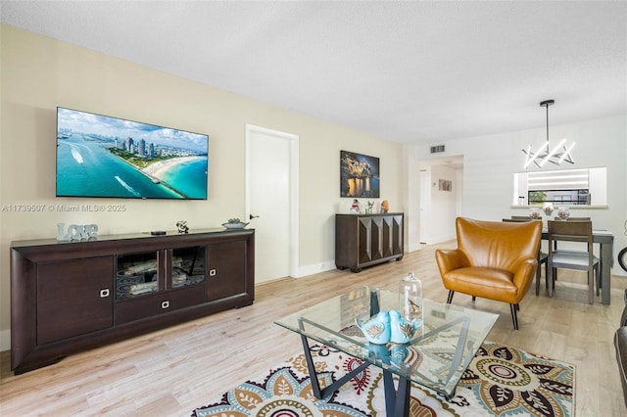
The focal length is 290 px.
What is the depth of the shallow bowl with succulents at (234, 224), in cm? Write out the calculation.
Edges: (222, 223), (249, 223)
Actual size ≈ 28.1 cm
Apparent size = 249 - 222 = 27 px
Distance = focal length · actual size / apparent size = 290 · 28.1 / 27 = 301.8 cm
